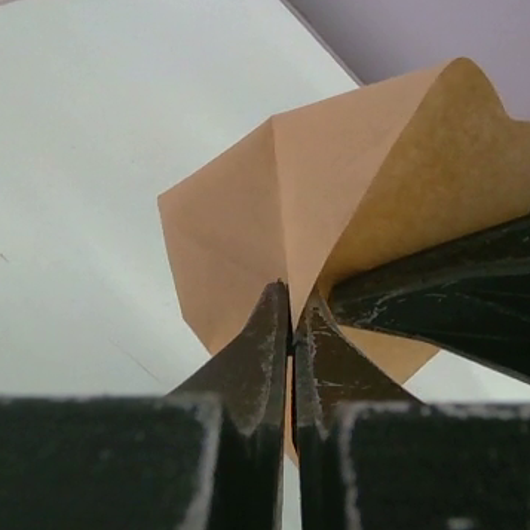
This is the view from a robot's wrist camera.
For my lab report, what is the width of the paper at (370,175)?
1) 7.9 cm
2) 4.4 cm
2

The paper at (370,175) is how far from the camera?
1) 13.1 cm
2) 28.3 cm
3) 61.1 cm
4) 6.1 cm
1

